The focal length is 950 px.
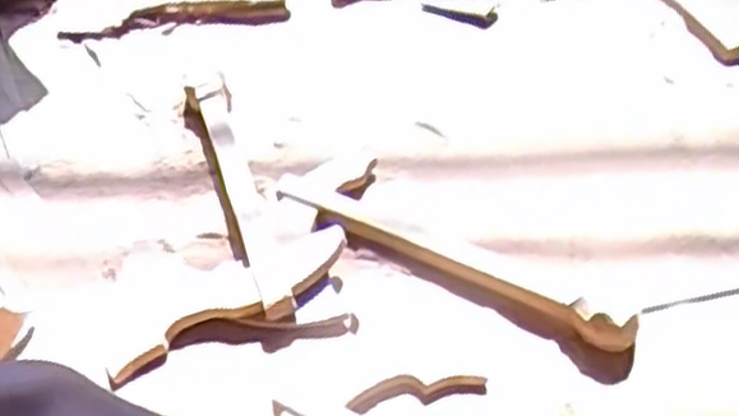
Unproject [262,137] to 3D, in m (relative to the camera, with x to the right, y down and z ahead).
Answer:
(-0.120, -0.079, 1.054)

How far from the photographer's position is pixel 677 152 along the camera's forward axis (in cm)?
104.5

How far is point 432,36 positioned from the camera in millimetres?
1164

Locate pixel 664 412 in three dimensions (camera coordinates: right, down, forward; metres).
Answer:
(0.252, 0.175, 0.815)

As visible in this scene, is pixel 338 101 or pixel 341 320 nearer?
pixel 341 320

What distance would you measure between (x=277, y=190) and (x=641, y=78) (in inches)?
17.05

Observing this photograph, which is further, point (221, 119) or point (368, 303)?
point (221, 119)

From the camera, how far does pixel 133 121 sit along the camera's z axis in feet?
3.555

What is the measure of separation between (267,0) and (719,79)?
553mm

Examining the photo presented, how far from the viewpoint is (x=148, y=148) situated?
1.097 metres

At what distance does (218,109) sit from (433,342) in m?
0.391

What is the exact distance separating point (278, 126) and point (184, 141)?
113mm

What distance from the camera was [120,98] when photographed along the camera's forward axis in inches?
44.02

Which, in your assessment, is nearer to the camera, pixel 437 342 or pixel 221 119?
pixel 437 342

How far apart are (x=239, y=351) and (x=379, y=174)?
259 mm

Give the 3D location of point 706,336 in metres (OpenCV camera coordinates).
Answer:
(0.304, 0.116, 0.864)

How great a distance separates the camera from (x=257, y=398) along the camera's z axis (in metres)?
0.810

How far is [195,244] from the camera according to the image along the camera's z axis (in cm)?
95.7

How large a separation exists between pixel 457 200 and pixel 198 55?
0.361 metres

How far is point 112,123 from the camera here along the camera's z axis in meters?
1.099

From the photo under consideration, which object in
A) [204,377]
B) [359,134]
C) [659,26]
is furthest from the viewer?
[659,26]

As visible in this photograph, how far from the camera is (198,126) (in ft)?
3.544

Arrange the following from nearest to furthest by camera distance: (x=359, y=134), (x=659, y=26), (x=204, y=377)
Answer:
(x=204, y=377) → (x=359, y=134) → (x=659, y=26)
